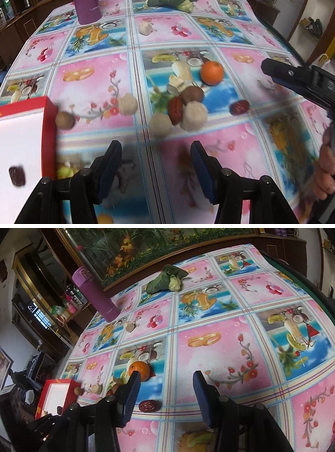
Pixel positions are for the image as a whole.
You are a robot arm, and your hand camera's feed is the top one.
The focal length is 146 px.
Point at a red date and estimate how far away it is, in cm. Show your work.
Location: (175, 110)
Endpoints: (174, 125), (176, 96)
Apparent span = √((176 - 174)² + (125 - 96)²) = 29 px
Real span ≈ 3.2 cm
Depth = focal length × real span / apparent span = 146 × 3.2 / 29 = 16.1 cm
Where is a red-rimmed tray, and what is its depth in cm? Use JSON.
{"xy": [50, 134], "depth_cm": 12.6}
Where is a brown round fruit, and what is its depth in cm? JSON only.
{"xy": [192, 94], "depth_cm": 15.6}
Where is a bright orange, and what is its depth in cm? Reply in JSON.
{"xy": [212, 73], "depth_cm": 17.0}
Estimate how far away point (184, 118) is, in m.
0.142
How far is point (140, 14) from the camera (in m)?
0.311
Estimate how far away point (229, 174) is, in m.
0.071
